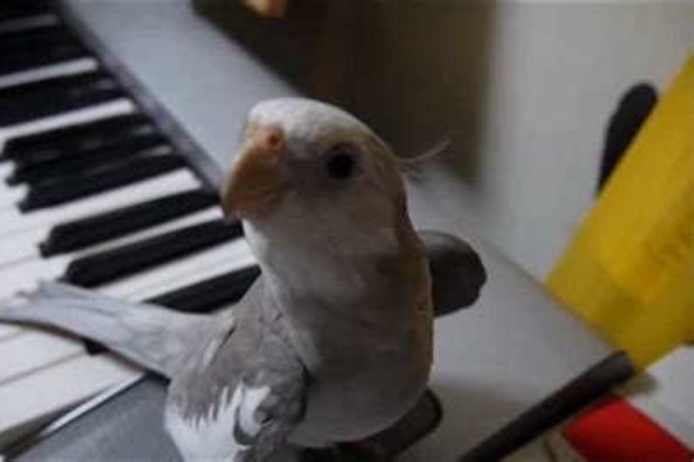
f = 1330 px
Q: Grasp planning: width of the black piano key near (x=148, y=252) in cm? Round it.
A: 1 cm.
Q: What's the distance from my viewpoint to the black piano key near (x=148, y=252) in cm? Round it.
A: 54 cm.
